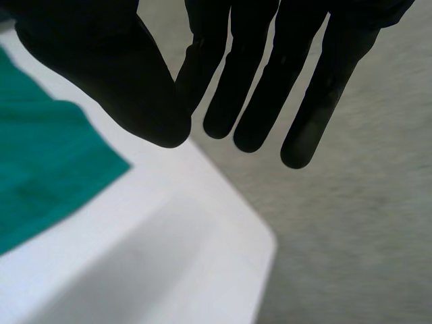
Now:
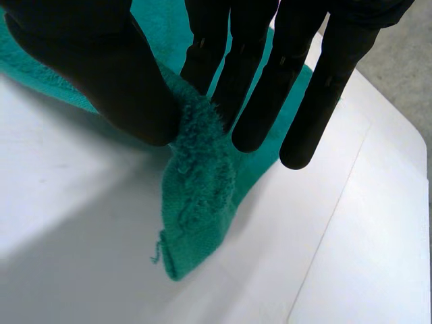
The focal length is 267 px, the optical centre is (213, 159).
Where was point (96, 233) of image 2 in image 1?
out of view
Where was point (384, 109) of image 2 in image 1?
[246, 219]
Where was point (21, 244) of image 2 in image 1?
out of view
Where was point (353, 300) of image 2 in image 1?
out of view
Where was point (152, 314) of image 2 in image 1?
out of view
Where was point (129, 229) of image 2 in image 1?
out of view
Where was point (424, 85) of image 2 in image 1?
[273, 202]
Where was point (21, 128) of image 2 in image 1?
out of view
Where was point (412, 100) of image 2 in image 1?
[268, 210]
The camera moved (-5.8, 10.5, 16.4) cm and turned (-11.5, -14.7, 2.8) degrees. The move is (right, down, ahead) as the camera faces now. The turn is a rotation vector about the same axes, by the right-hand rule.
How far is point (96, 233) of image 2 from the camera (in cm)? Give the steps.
Same point in image 1: out of view, so can't triangulate
Estimated depth ≈ 14.8 cm
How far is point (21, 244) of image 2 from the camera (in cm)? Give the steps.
Same point in image 1: out of view, so can't triangulate
Estimated depth ≈ 13.0 cm
